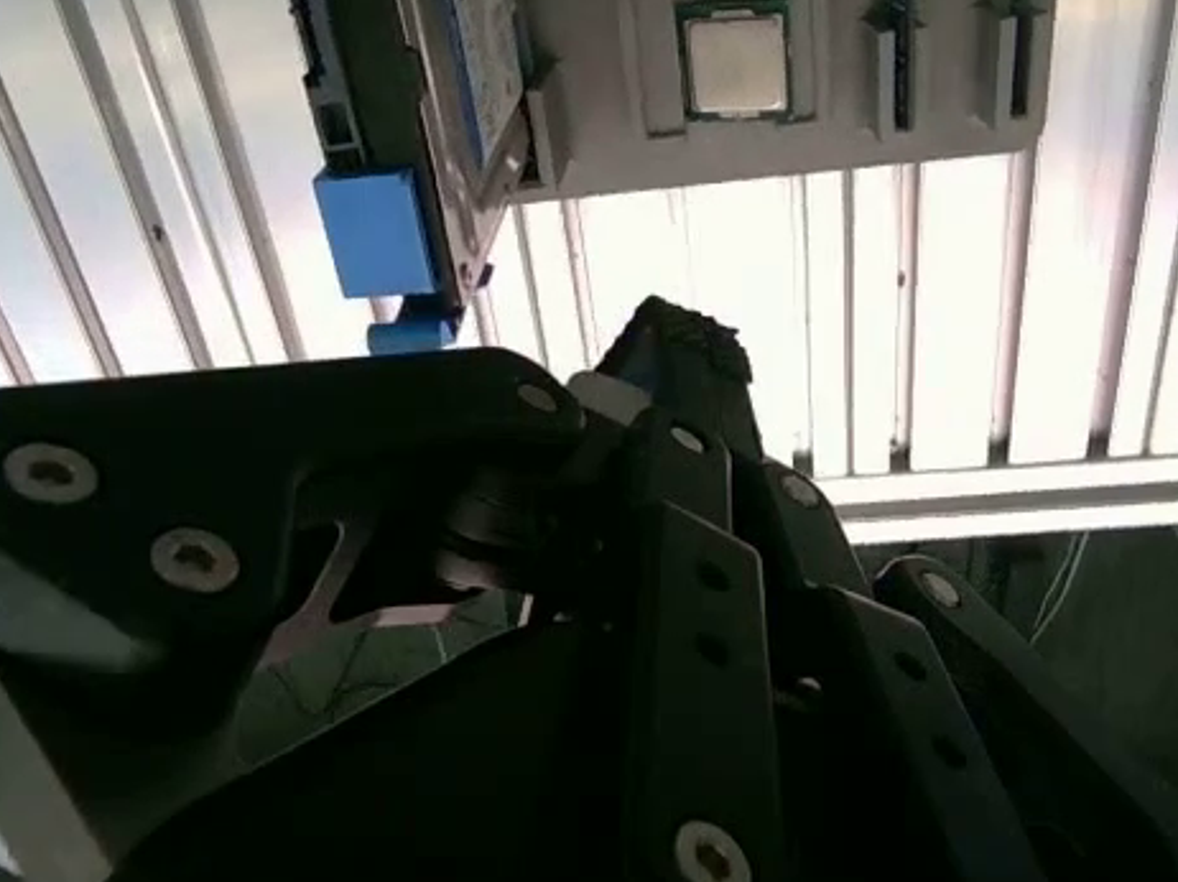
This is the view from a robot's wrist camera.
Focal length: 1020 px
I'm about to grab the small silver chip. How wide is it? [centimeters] 3.2 centimeters
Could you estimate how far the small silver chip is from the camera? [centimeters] 32.1 centimeters
